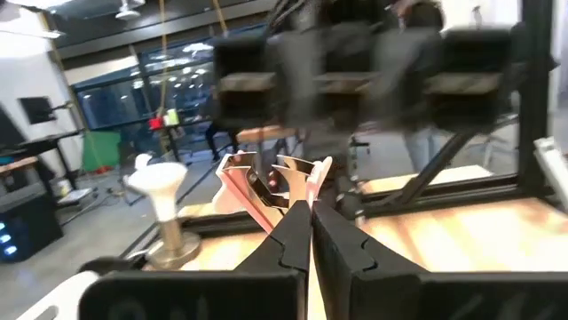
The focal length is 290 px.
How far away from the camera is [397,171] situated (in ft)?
8.638

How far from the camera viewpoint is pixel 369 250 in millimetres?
68

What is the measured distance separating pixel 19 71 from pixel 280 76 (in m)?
5.346

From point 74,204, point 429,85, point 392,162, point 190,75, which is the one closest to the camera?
point 429,85

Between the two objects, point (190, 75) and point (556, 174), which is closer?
point (556, 174)

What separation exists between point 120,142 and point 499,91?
499.7 centimetres

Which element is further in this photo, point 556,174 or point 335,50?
point 556,174

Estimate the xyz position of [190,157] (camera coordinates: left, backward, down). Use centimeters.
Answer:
(146.2, -440.3, -7.4)

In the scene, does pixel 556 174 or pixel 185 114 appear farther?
pixel 185 114

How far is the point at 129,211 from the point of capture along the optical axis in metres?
3.255

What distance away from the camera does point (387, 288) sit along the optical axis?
0.046 m

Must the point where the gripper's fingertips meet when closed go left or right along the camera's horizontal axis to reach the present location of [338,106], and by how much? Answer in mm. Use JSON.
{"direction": "right", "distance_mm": 24}

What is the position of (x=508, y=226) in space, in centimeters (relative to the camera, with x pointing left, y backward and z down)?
(-34.4, -44.0, 9.8)

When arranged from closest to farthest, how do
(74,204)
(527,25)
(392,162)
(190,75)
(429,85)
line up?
(429,85)
(527,25)
(392,162)
(74,204)
(190,75)

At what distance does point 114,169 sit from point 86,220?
129.2cm

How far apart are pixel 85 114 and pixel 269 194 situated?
547.9 cm

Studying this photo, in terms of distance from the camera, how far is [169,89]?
434.6 centimetres

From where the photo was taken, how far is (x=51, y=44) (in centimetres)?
429.4

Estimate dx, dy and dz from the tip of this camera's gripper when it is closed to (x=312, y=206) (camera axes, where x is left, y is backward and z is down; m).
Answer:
(0.001, 0.010, -0.004)

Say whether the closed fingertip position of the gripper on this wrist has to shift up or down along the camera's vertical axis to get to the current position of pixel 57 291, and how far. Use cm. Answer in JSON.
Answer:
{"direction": "down", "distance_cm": 14.9}

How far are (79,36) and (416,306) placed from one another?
555.3cm

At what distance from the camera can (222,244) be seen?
0.561 meters

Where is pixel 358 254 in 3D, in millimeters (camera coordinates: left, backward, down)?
(-17, -65, 21)

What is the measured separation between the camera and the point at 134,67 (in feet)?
14.101

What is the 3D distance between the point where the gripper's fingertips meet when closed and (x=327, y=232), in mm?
29

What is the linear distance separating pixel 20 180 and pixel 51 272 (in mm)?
1435

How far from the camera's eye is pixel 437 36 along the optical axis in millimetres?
163
